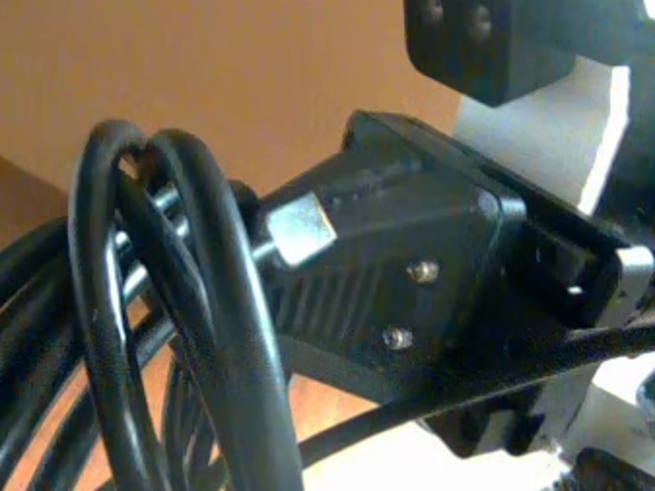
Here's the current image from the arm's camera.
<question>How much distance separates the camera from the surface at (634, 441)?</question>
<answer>About 268.2 cm.</answer>
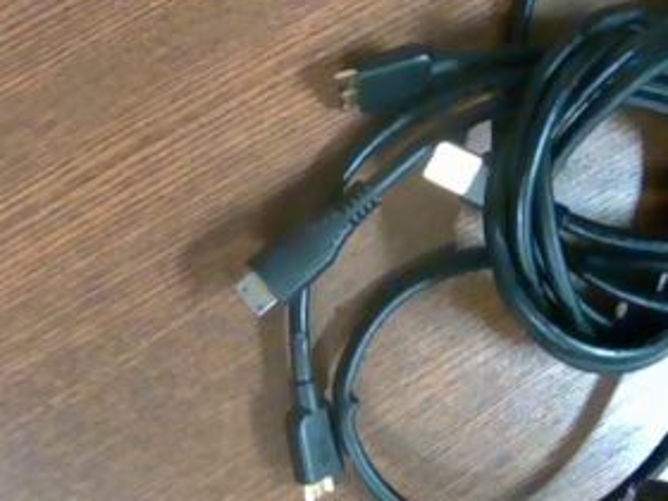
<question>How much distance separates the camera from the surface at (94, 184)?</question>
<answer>About 21.1 cm.</answer>
